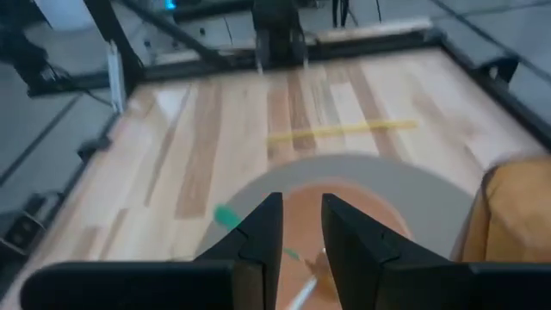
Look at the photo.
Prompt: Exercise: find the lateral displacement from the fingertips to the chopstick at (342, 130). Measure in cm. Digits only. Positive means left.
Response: -9.8

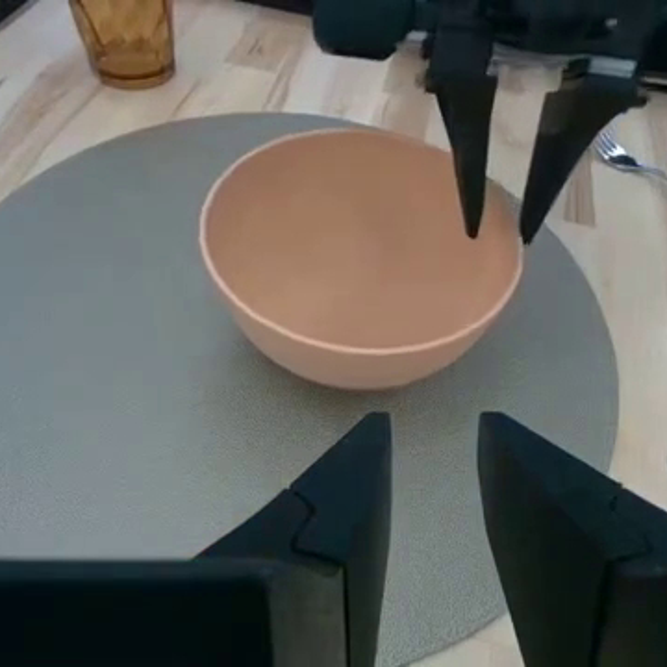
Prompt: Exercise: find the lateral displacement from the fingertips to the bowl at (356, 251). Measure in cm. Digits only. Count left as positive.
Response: 2.7

